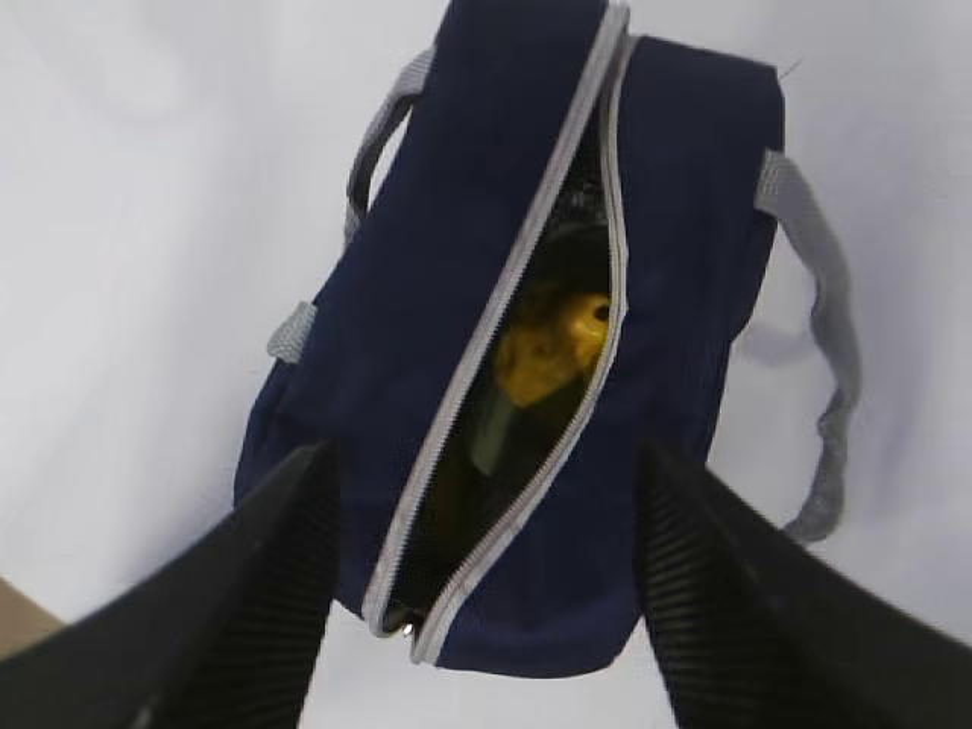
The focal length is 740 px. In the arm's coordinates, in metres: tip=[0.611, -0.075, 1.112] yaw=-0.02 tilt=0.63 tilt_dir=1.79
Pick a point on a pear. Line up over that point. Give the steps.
Pear: at (547, 347)
Where the gripper would land: (540, 483)
Error right in the image: about -0.001 m
Error up in the image: about 0.054 m
Image right, in the arm's axes = (cos(yaw), sin(yaw)) = (cos(-0.02), sin(-0.02)) = (1.000, -0.020)
Image up, in the arm's axes = (-sin(yaw), cos(yaw)) = (0.020, 1.000)
Move = error right * image right + error up * image up = -0.001 * (1.000, -0.020) + 0.054 * (0.020, 1.000) = (0.000, 0.054) m
New position = tip + move = (0.611, -0.075) + (0.000, 0.054) = (0.611, -0.021) m
Length of the move = sqrt(0.000^2 + 0.054^2) = 0.054 m
Lined up to begin with (within 0.02 m)? 0.054 >= 0.02, so no
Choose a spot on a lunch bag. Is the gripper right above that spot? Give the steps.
Lunch bag: at (667, 227)
Where the gripper would land: (540, 483)
Error right in the image: about 0.042 m
Error up in the image: about 0.079 m
Image right, in the arm's axes = (cos(yaw), sin(yaw)) = (cos(-0.02), sin(-0.02)) = (1.000, -0.020)
Image up, in the arm's axes = (-sin(yaw), cos(yaw)) = (0.020, 1.000)
Move = error right * image right + error up * image up = 0.042 * (1.000, -0.020) + 0.079 * (0.020, 1.000) = (0.044, 0.078) m
New position = tip + move = (0.611, -0.075) + (0.044, 0.078) = (0.655, 0.003) m
Length of the move = sqrt(0.044^2 + 0.078^2) = 0.090 m
Lined up (within 0.02 m)? 0.090 >= 0.02, so no
